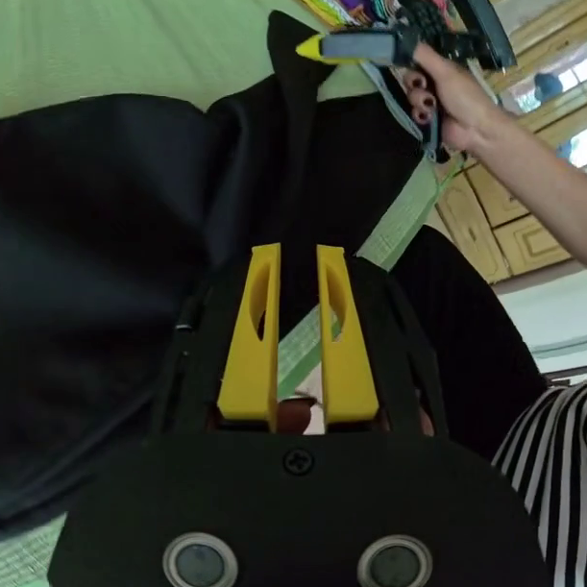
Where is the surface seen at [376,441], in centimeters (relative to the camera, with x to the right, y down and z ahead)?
(1.8, 3.3, 5.4)

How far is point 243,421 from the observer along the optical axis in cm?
6.7

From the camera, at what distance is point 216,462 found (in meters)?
0.051

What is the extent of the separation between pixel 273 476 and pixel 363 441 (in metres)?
0.021

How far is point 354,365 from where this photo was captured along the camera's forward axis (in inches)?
2.99

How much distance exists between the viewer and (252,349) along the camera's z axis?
80 mm

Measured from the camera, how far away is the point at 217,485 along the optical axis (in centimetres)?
4.8

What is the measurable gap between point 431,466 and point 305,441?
2.9cm

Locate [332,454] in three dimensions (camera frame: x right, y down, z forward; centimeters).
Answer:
(0.8, 3.5, 5.3)

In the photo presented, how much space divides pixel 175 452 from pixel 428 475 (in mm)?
55

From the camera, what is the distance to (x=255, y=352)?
7.9 centimetres

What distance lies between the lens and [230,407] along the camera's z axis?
0.067 m

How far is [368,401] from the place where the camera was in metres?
0.068

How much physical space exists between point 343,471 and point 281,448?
14mm

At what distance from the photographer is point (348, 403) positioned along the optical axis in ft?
0.223

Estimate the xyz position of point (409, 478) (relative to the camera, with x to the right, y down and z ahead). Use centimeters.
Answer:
(2.4, 4.0, 4.7)
